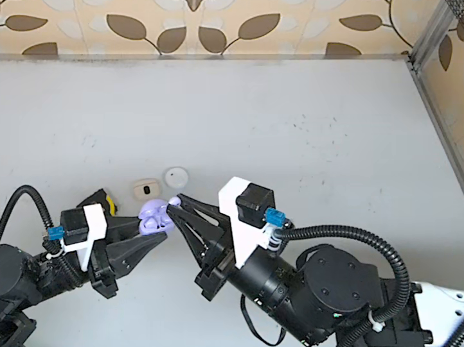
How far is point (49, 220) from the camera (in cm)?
54.1
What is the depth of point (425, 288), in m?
0.48
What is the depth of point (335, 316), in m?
0.41
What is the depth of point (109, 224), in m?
0.59
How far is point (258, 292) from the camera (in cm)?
48.6
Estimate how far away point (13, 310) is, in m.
0.54
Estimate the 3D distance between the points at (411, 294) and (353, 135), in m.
0.63
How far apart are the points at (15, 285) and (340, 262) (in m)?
0.34
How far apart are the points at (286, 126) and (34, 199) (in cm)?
69.6
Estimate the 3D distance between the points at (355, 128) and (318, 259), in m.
0.73
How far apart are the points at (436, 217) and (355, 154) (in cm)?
19.5
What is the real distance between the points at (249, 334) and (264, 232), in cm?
16.3
